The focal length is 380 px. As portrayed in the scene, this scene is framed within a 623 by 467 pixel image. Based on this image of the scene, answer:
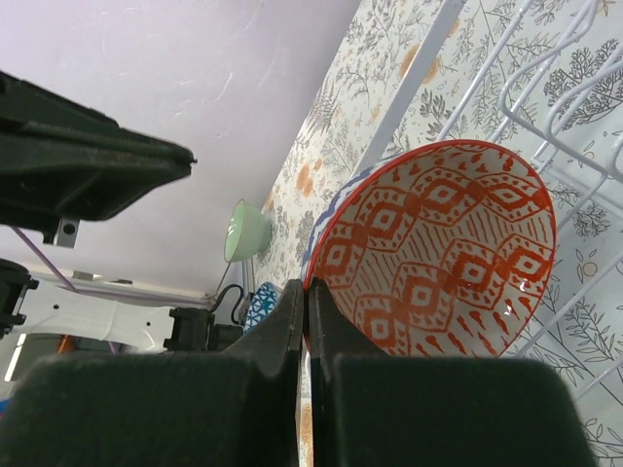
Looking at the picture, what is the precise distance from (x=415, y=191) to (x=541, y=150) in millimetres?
125

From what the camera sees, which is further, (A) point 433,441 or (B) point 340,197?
(B) point 340,197

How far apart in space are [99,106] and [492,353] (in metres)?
0.72

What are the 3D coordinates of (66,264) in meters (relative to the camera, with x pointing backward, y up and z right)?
(-0.871, -0.061, -0.564)

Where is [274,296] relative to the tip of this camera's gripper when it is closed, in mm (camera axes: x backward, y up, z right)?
(-320, -52, -44)

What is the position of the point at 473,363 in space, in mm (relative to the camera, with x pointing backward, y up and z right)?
(-33, -11, 14)

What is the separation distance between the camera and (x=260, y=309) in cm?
51.6

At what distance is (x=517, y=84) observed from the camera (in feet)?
0.89

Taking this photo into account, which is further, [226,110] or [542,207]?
[226,110]

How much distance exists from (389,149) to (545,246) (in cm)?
25.6

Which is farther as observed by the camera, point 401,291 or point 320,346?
point 401,291

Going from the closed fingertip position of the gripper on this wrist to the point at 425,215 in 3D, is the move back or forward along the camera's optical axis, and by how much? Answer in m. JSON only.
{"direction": "forward", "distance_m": 0.033}

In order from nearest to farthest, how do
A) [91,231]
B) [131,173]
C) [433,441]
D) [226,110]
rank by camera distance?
[433,441]
[131,173]
[226,110]
[91,231]

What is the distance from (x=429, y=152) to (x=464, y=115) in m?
0.20

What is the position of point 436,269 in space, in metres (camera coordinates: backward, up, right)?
(-0.192, -0.016, 0.063)

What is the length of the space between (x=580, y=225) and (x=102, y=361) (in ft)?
0.80

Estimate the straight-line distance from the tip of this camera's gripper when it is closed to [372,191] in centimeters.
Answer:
5.1

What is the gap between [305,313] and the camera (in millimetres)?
116

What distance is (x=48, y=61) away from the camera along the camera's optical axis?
60.1 cm

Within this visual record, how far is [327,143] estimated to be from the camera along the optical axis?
0.56 m

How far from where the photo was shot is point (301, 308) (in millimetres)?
111

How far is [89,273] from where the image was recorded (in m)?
0.90

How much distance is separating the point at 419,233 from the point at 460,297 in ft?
0.13

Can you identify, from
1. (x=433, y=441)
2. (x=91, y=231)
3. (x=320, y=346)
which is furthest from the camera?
(x=91, y=231)

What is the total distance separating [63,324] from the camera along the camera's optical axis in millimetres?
493

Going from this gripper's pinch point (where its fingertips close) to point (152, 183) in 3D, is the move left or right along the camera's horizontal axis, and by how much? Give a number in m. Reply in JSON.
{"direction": "left", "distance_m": 0.074}

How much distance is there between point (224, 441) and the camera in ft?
0.10
